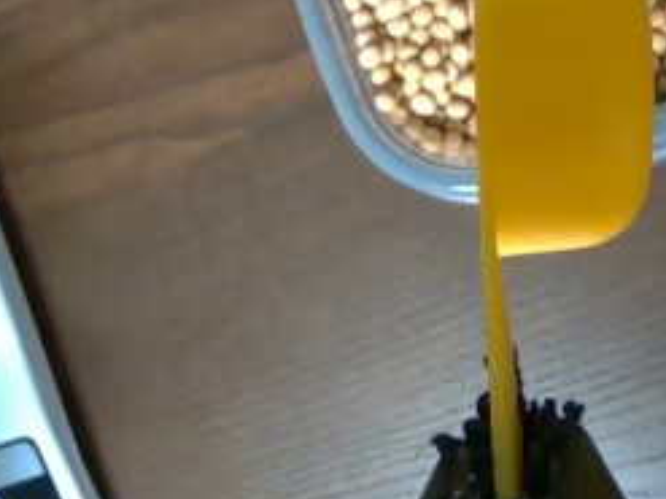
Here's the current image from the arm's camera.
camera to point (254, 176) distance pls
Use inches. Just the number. 13.0
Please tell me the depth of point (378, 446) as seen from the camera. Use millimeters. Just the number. 325
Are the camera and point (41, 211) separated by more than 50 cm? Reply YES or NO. NO
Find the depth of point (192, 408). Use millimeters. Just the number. 345
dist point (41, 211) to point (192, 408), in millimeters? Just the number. 94
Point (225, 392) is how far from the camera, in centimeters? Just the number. 34.0
